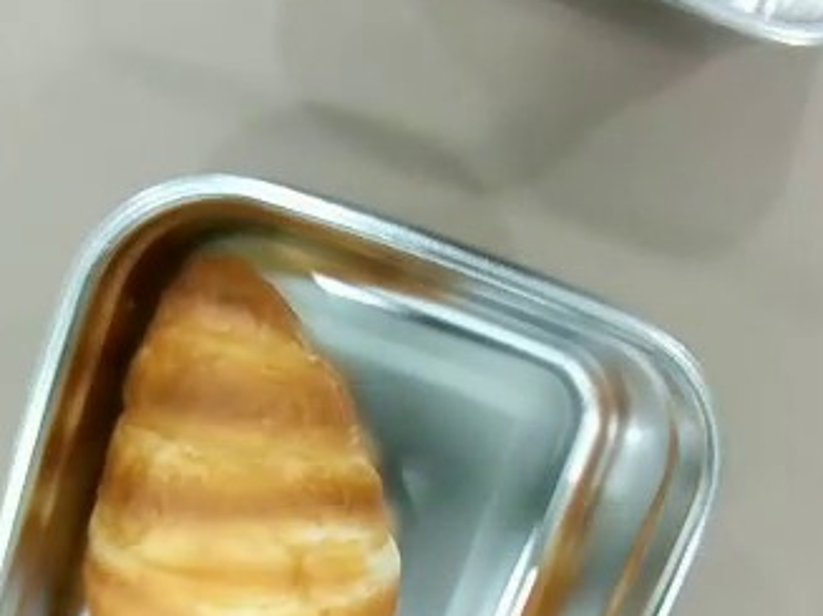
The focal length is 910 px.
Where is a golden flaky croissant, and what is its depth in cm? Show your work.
Position in the image: (242, 551)
Endpoints: (86, 593), (386, 507)
Apparent size = sqrt((386 - 86)^2 + (593 - 507)^2) = 312 px
Physical size: about 6.8 cm
Distance = focal length * physical size / apparent size = 910 * 6.8 / 312 = 19.8 cm
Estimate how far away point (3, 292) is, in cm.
22.0
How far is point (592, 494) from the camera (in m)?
0.205
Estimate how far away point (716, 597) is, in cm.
22.1
